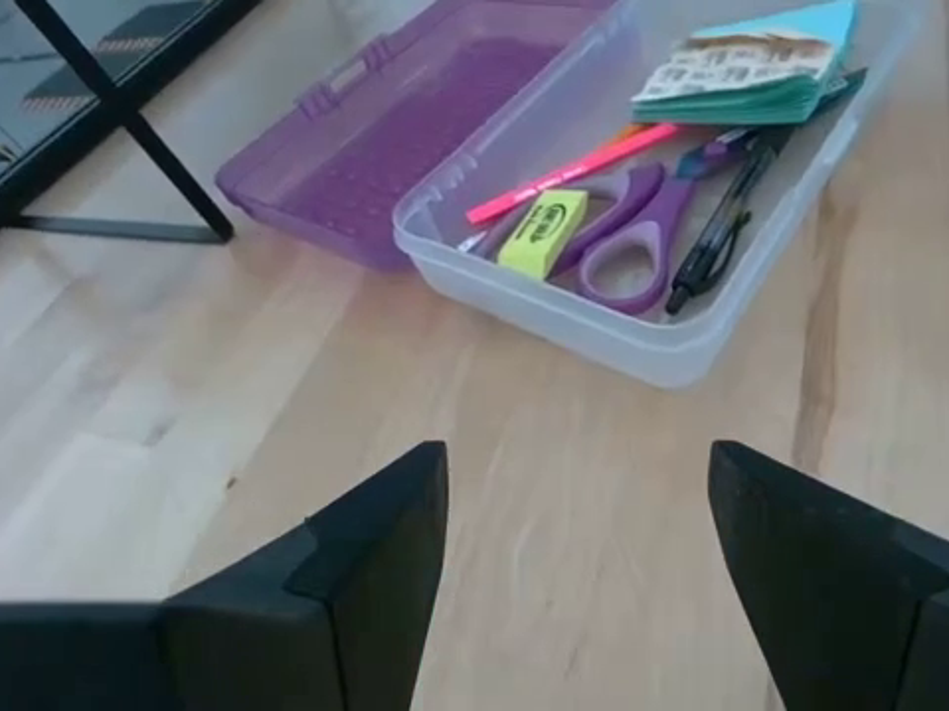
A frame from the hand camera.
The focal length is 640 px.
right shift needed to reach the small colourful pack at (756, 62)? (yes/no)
Yes

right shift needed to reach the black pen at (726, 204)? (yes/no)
Yes

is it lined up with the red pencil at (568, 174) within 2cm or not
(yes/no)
No

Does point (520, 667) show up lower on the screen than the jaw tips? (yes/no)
Yes

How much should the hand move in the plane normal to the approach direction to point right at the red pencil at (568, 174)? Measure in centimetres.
Right by 0.9cm; up by 3.7cm

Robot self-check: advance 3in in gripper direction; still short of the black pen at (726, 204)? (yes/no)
Yes

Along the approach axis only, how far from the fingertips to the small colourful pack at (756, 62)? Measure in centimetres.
About 20.4cm

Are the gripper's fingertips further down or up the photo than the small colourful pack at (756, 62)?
Down

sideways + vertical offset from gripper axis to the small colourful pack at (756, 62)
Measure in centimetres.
Right by 8.9cm; up by 8.3cm

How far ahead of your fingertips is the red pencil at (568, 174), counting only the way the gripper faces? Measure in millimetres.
About 190mm

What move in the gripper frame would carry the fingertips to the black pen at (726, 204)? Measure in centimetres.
Right by 6.8cm; up by 2.8cm; forward by 15.6cm

